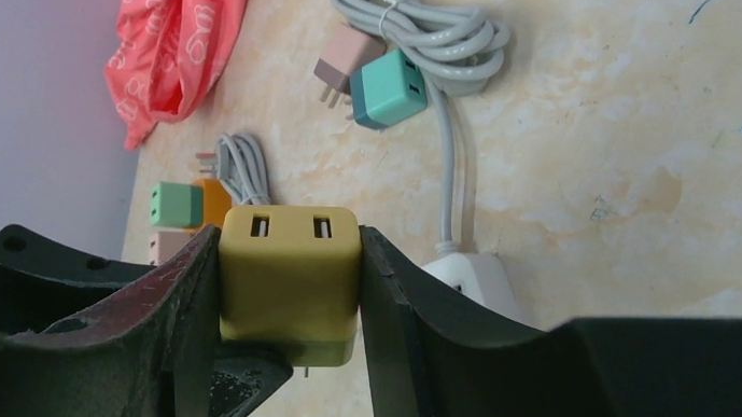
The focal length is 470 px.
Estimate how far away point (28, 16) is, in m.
0.67
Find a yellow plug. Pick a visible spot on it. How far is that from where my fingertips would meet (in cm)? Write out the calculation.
Where the fingertips would meet: at (296, 234), depth: about 14.9 cm
Yellow plug: at (289, 276), depth: about 12.6 cm
Forward = object depth - fingertip depth = 12.6 - 14.9 = -2.3 cm
Right of the fingertips: about -0.1 cm
Down from the fingertips: about 0.8 cm
Distance = sqrt(forward^2 + right^2 + down^2) = sqrt((-2.3)^2 + (-0.1)^2 + 0.8^2) = 2.4 cm
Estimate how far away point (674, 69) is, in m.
0.21
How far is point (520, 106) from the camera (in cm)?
26.0
